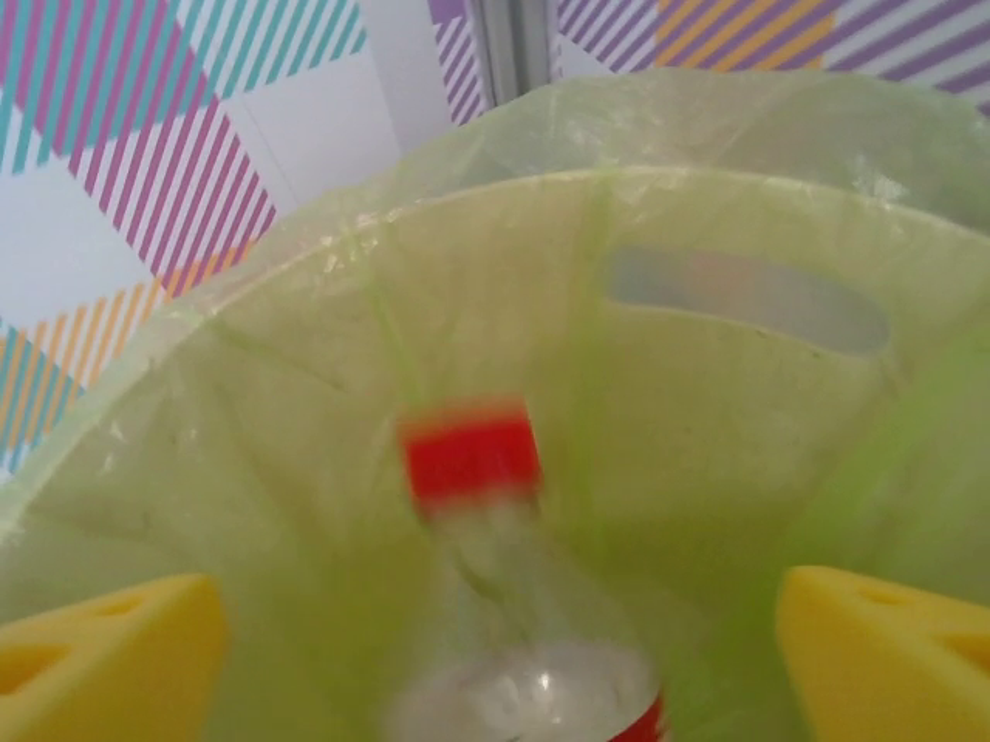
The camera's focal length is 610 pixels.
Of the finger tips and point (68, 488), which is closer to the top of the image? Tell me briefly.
Point (68, 488) is nearer the top of the image than the finger tips.
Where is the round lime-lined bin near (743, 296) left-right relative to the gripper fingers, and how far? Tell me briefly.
Probably 3.0 inches to the right.
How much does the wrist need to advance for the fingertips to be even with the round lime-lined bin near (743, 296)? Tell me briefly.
Close to 4.4 inches.
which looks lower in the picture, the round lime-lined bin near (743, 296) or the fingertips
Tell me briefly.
In the picture, the fingertips appear lower than the round lime-lined bin near (743, 296).
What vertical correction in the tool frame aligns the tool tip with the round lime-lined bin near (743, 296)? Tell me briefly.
Should be 0.4 inches up.
